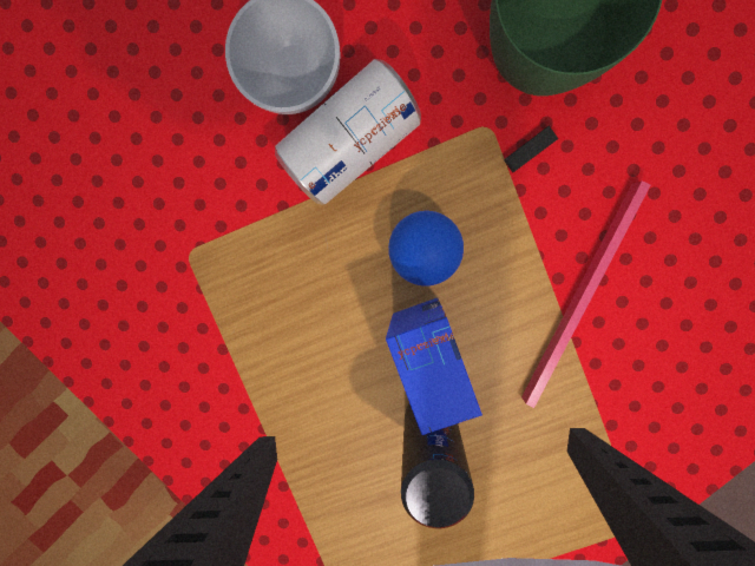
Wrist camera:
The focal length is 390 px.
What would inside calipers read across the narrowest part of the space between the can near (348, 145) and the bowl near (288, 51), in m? Approx. 0.006 m
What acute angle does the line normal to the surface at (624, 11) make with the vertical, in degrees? Approx. 80°
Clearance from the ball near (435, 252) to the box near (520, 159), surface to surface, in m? Approx. 0.081 m
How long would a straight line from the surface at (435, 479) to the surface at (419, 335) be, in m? Approx. 0.101 m
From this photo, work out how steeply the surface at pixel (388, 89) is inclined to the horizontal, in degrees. Approx. 5°
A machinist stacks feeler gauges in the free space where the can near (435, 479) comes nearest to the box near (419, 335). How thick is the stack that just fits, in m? Approx. 0.009 m
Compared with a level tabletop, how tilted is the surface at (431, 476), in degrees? Approx. 0°
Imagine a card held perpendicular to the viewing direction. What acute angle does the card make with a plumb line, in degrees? Approx. 82°
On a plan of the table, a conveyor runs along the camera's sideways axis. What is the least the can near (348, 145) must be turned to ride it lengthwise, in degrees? Approx. 39°
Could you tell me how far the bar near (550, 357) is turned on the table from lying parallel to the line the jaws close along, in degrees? Approx. 65°
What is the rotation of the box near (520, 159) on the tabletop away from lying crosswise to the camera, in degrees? Approx. 37°
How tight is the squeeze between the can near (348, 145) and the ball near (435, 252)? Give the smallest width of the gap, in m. Approx. 0.056 m
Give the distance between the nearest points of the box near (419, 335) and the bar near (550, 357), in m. Approx. 0.066 m
